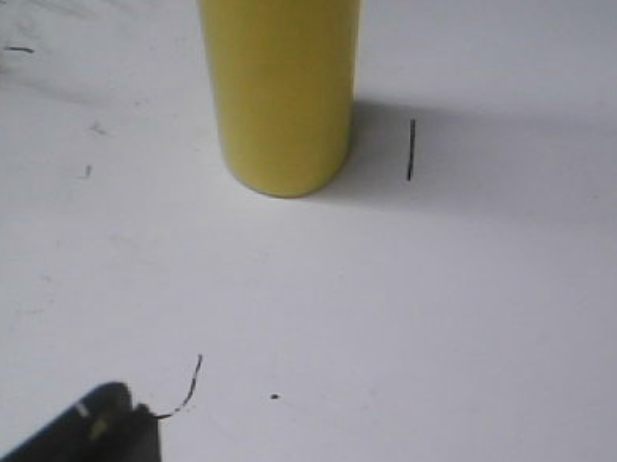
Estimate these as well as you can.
the surface at (614,254) depth value (centimeters): 36
depth reading for the surface at (450,131) (centimeters): 40
the surface at (411,166) vs the surface at (459,383) closest: surface at (459,383)
depth of the surface at (49,388) (centimeters): 33
the surface at (423,314) distance from lens (centimeters): 35
the surface at (411,229) depth estimate (centimeters): 37
